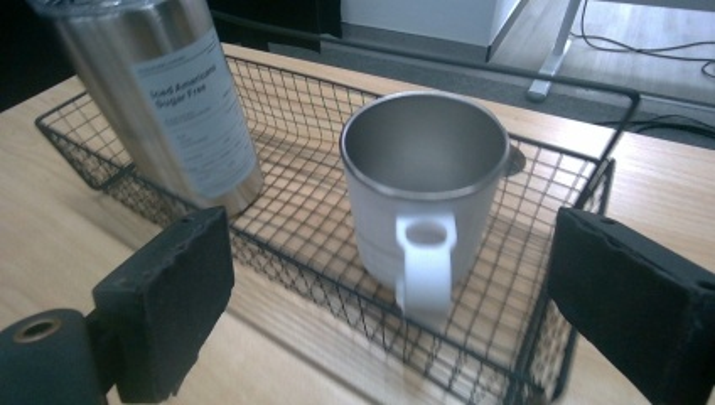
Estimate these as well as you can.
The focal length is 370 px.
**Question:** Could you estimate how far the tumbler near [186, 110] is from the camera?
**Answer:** approx. 22.5cm

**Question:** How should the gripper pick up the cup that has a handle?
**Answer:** Grip it gently by its handle or sides and keep it upright while lifting it clear of the basket.

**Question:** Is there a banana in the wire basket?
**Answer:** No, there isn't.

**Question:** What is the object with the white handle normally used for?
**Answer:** Holding drinks

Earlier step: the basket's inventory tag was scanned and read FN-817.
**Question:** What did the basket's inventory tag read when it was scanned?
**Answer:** FN-817

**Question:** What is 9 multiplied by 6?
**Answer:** 54

